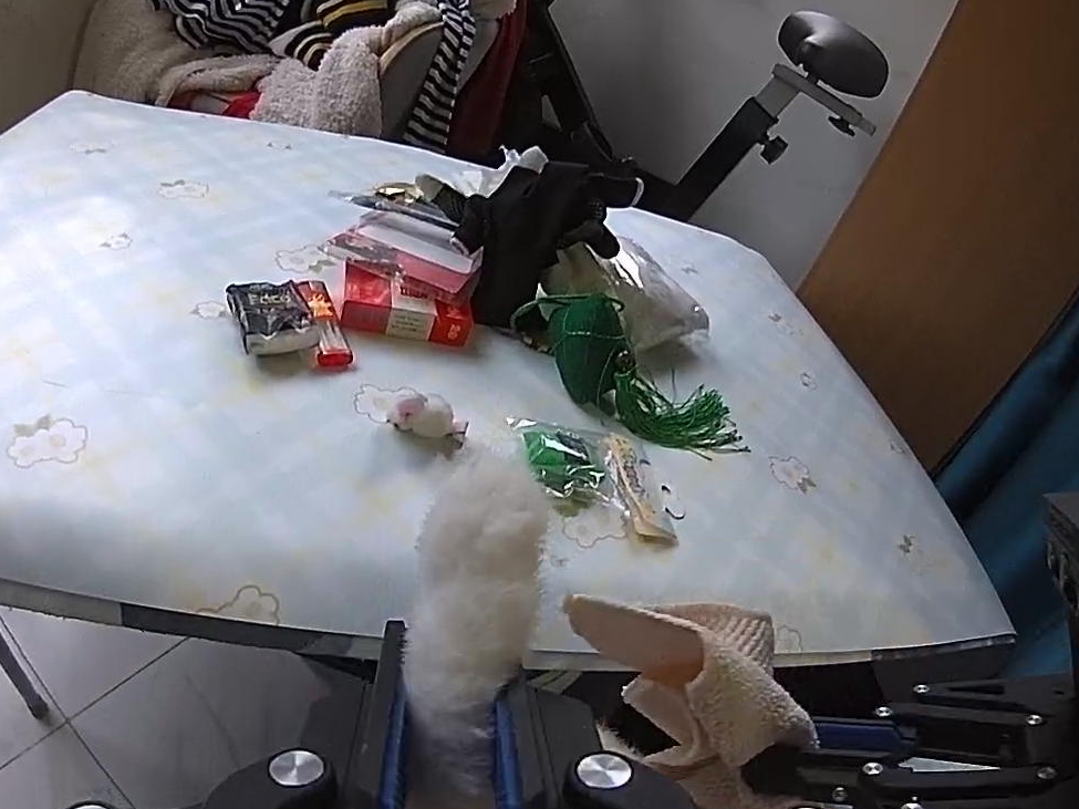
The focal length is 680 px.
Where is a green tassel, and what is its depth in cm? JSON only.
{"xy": [604, 360], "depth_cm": 43.2}
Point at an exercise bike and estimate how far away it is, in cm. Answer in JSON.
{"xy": [833, 54], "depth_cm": 80.9}
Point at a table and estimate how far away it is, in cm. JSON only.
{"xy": [29, 349], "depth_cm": 35.4}
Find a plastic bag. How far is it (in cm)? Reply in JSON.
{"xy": [654, 293], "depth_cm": 49.8}
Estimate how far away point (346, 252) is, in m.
0.448
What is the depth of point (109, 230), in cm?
45.1
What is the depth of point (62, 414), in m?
0.331
